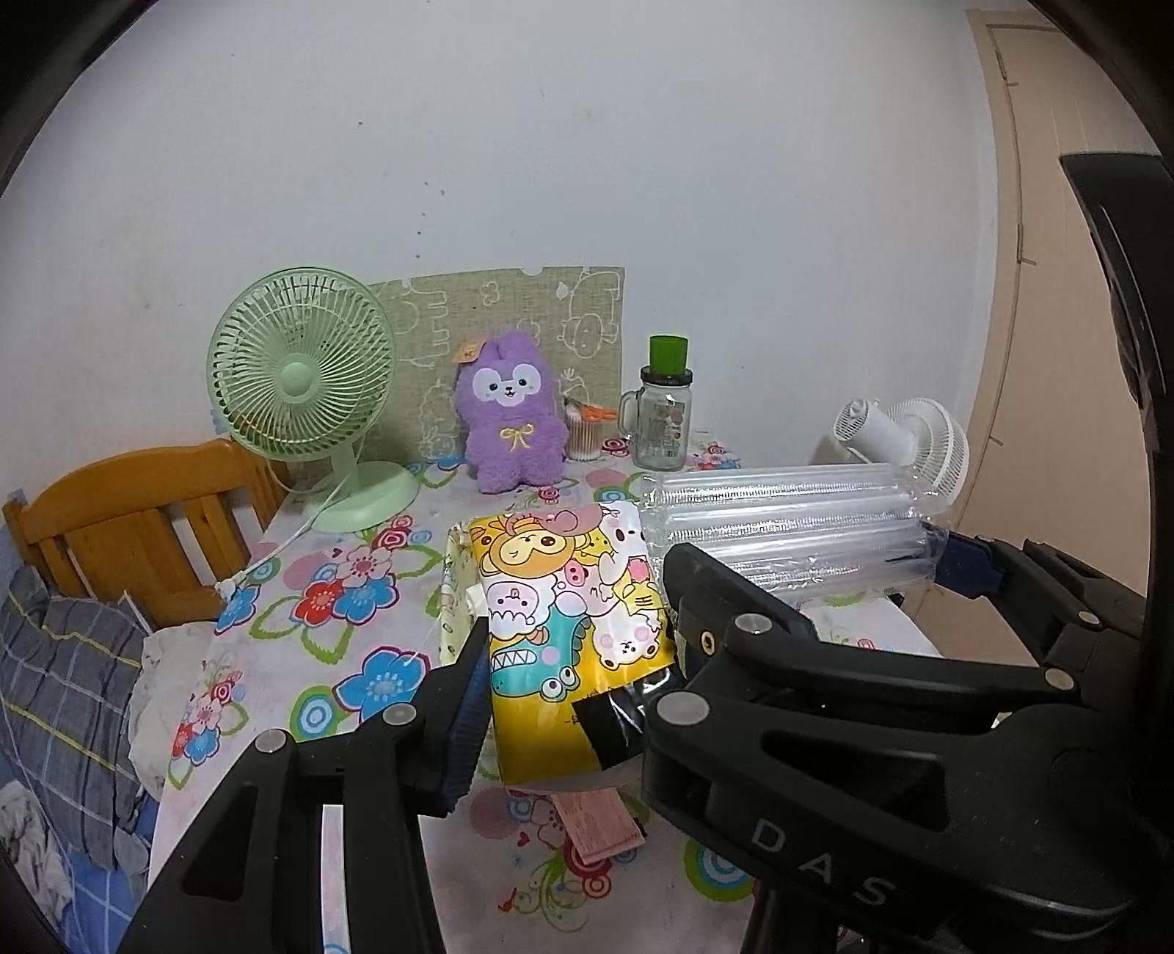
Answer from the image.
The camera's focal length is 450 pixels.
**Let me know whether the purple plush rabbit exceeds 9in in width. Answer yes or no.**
No.

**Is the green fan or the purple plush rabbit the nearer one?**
The green fan.

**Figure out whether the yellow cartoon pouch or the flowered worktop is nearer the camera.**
The yellow cartoon pouch.

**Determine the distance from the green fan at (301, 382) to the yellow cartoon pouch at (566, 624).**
16in.

